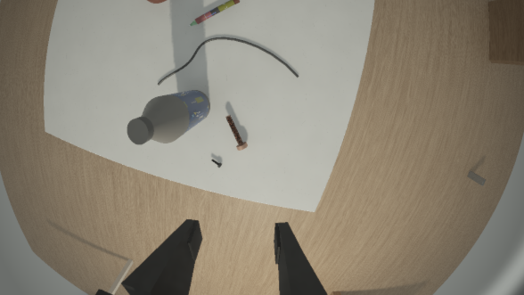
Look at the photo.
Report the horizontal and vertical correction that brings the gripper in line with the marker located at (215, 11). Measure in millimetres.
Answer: left by 73; up by 212
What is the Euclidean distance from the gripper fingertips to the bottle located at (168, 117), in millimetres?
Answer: 181
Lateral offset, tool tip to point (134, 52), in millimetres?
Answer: left by 266
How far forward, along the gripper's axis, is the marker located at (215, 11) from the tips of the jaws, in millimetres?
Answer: 312
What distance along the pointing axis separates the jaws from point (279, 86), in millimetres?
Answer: 319
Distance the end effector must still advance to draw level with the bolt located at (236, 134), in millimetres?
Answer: 301
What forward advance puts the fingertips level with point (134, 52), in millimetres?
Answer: 324
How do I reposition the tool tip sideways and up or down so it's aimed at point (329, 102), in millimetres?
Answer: right by 156; up by 29
